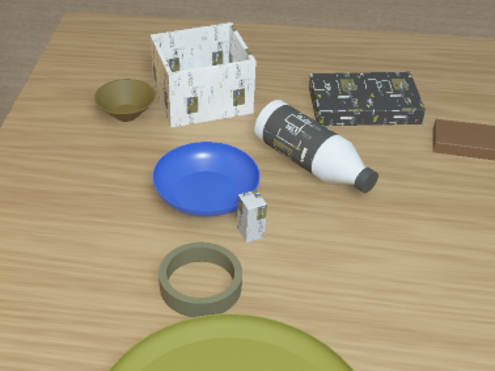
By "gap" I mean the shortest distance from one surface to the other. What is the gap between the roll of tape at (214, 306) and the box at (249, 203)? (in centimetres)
4.1 centimetres
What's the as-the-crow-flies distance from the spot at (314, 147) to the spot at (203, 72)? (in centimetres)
19.1 centimetres
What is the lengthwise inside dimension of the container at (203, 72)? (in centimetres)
11.2 centimetres
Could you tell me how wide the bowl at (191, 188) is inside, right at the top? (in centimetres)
13.1 centimetres
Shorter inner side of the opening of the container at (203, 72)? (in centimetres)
10.0 centimetres
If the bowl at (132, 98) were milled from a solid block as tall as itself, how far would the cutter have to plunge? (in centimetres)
2.7 centimetres
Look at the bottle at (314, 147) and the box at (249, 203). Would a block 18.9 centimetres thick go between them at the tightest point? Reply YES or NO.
NO
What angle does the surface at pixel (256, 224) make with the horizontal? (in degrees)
90°
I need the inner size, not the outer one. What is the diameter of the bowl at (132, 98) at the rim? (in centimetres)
8.3 centimetres
